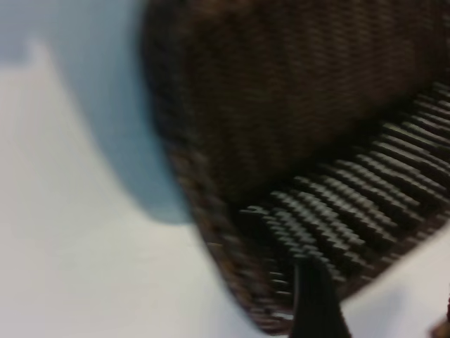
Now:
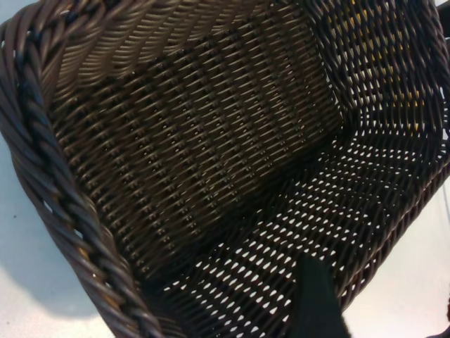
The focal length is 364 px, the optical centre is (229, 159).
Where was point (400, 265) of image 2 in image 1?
out of view
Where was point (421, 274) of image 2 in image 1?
out of view
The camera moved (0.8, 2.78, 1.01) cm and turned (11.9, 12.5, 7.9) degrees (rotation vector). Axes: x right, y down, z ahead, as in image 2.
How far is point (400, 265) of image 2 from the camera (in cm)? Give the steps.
In image 1: out of view, so can't triangulate
Estimated depth ≈ 30.4 cm
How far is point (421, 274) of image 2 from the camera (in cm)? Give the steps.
In image 1: out of view, so can't triangulate
Estimated depth ≈ 32.3 cm
